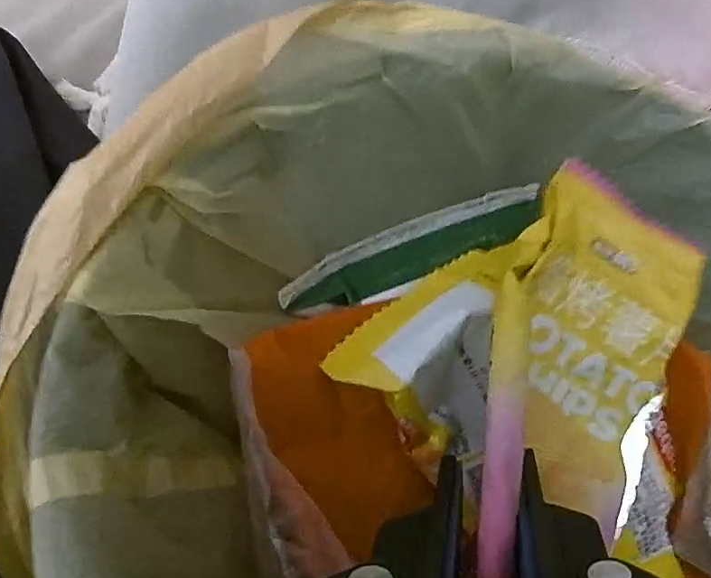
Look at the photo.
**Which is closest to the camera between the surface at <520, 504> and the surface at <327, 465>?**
surface at <520, 504>

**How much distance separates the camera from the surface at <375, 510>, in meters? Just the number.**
0.112

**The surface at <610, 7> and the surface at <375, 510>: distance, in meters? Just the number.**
0.236

